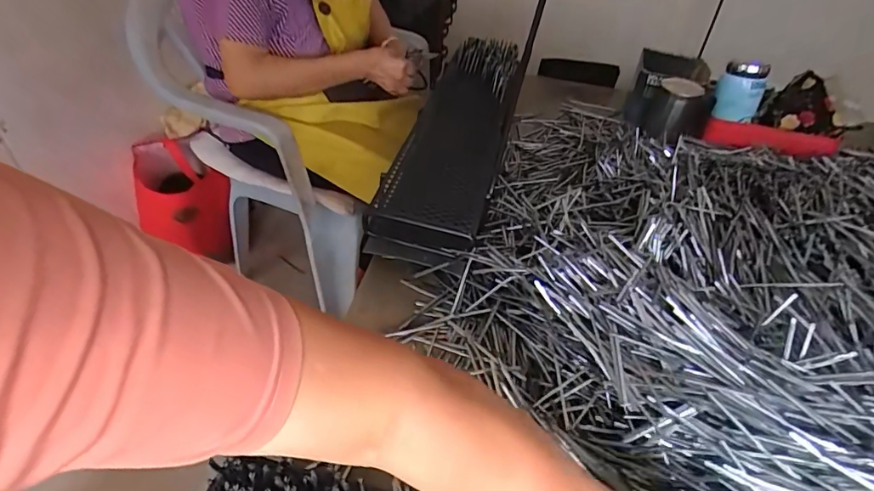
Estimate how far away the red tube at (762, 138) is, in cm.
100.9
